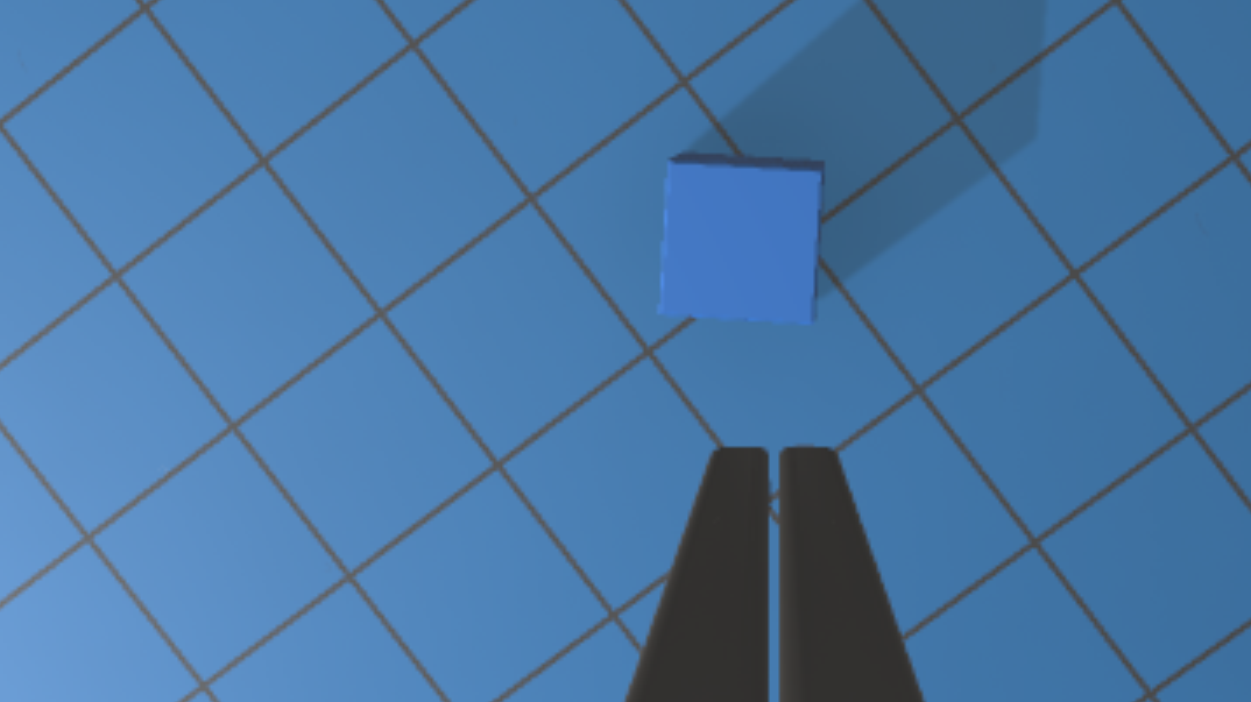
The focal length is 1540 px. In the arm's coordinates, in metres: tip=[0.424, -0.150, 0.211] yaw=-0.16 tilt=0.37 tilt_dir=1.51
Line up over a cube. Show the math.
Cube: at (742, 239)
Spot straight below the gripper: (813, 228)
Offset right in the picture ≈ -0.019 m
Offset up in the picture ≈ -0.003 m
Picture right, in the arm's axes = (cos(yaw), sin(yaw)) = (cos(-0.16), sin(-0.16)) = (0.987, -0.159)
Picture up, in the arm's axes = (-sin(yaw), cos(yaw)) = (0.159, 0.987)
Move = offset right × picture right + offset up × picture up = -0.019 × (0.987, -0.159) + (-0.003) × (0.159, 0.987) = (-0.019, 0.000) m
Target = tip + move = (0.424, -0.150) + (-0.019, 0.000) = (0.405, -0.150) m
Distance to move = √((-0.019)² + 0.000²) = 0.019 m
Lined up to begin with (within 0.02 m)? 0.019 < 0.02, so yes
